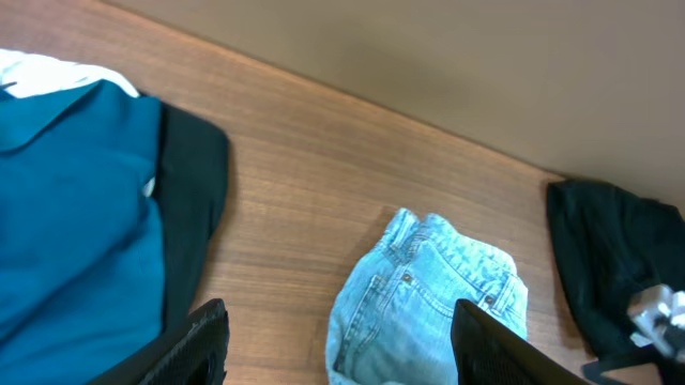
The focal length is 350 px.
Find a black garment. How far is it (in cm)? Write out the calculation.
Position in the image: (188, 193)
Opposite edges: (161, 216), (218, 222)
Apparent size = √((218 - 161)² + (222 - 216)²) = 57 px
Actual size ≈ 5.1 cm
Depth = focal length · actual size / apparent size = 350 · 5.1 / 57 = 31.3 cm
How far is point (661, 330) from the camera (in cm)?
25.3
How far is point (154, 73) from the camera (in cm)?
36.7
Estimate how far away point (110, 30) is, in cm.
36.2
